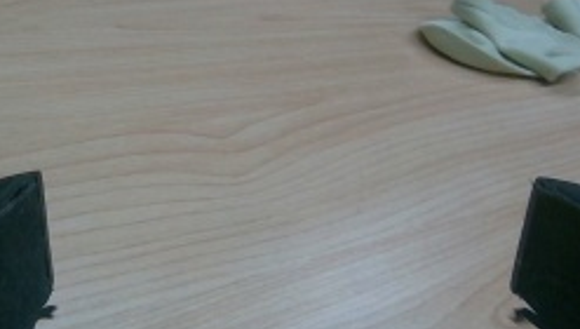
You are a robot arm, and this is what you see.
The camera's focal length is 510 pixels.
[request] What's the straight distance from the point at (200, 219) over to the point at (106, 273)? (in cm) A rough figure will do. Number only.
[reply] 4
[request] Depth reading at the point at (200, 219)? (in cm) A rough figure will do. Number only.
[reply] 19
[request] Check: the point at (355, 222) nearer than 30 centimetres to camera? (Y/N)
[reply] Y.
[request] Guess how far the point at (59, 205) is from the lens. (in cm) A rough figure will do. Number only.
[reply] 18
[request] Which one is closer up, the point at (477, 135) or the point at (127, 259)?
[reply] point at (127, 259)
[request] Which of the two, the point at (456, 52) or the point at (106, 273), is further from the camera?
[reply] point at (456, 52)
